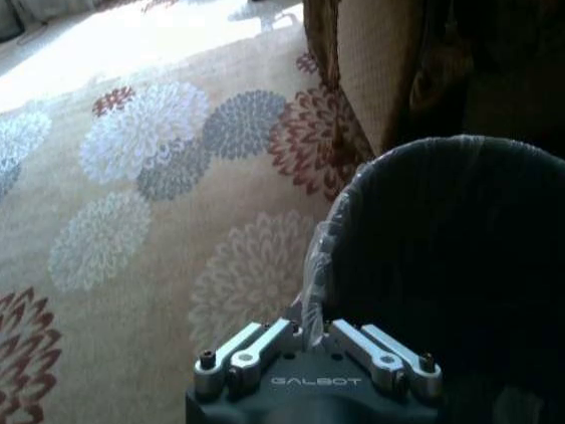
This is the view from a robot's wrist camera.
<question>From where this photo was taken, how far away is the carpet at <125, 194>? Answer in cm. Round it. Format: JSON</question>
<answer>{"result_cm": 156}</answer>
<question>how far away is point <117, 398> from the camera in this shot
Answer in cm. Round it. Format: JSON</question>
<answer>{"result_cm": 95}</answer>
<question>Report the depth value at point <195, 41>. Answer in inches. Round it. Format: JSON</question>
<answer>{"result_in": 68}</answer>
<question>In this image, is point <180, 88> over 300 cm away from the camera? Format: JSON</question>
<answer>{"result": false}</answer>
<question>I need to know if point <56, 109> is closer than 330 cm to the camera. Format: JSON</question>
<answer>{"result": true}</answer>
